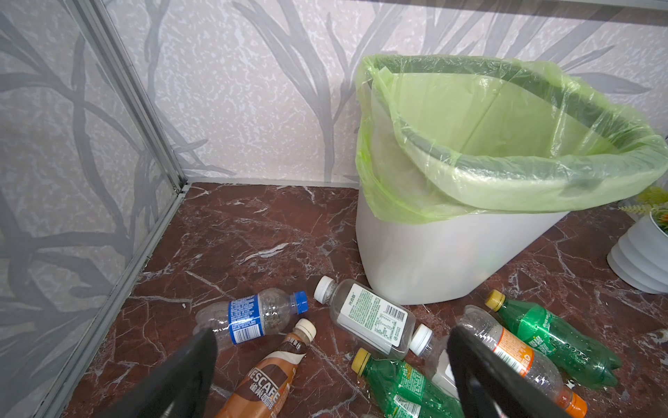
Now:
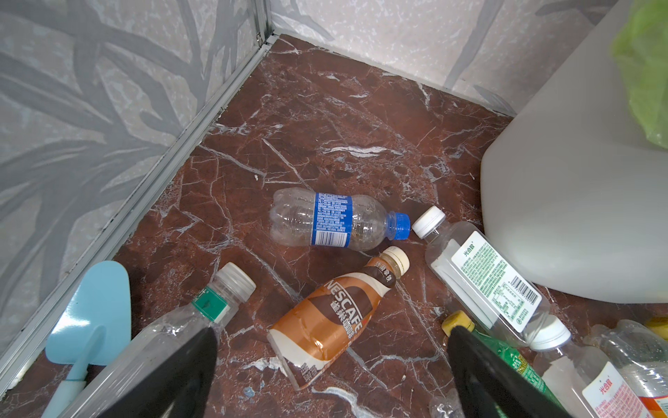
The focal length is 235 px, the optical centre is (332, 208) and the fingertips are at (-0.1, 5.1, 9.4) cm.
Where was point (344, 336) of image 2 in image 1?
[266, 409]
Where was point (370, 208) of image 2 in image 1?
[272, 297]
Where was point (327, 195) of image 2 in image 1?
[238, 300]
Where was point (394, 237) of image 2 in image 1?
[298, 311]
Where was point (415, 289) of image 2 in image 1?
[328, 346]
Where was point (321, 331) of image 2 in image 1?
[246, 415]
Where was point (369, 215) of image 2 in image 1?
[273, 303]
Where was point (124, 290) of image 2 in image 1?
out of view
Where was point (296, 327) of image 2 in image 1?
out of view
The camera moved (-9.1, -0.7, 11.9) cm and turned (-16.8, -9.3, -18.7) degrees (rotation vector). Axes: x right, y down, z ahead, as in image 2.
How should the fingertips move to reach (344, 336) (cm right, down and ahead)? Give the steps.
Same point in image 1: (266, 409)
Lens distortion: small
With the camera's turn undone = (266, 409) rotated by (16.8, 9.3, 18.7) degrees = (274, 288)
Shift in x = 274 - 344 = -70 px
Pixels from centre = 274 - 332 = -58 px
Depth = (focal length × move right - pixels from centre × move ahead) / shift = (235 × (-9.1) - (-58) × 11.9) / (-70) = (-2138.5 - (-690.2)) / (-70) = -1448.3 / (-70) = 20.7 cm
Right of the camera ≈ 1.1 cm
Down from the camera ≈ 10.6 cm
Offset = (right, down, depth) - fingertips = (1.1, 10.6, 20.7) - (-0.1, 5.1, 9.4) = (1.2, 5.5, 11.3) cm
Would closing now pinch that exact spot? no
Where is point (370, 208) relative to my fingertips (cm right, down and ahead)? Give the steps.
Same point in image 1: (272, 297)
Lens distortion: small
With the camera's turn undone = (272, 297) rotated by (16.8, 9.3, 18.7) degrees = (301, 208)
Shift in x = 301 - 370 = -69 px
Pixels from centre = 301 - 332 = -31 px
Depth = (focal length × move right - pixels from centre × move ahead) / shift = (235 × (-9.1) - (-31) × 11.9) / (-69) = (-2138.5 - (-368.9)) / (-69) = -1769.6 / (-69) = 25.6 cm
Right of the camera = (x - centre x) × depth / focal length = (370 - 332) × 25.6 / 235 = 4.1 cm
Down from the camera = (y - centre y) × depth / focal length = (208 - 208) × 25.6 / 235 = 0.0 cm
Offset = (right, down, depth) - fingertips = (4.1, 0.0, 25.6) - (-0.1, 5.1, 9.4) = (4.2, -5.1, 16.2) cm
Would closing now pinch that exact spot? no
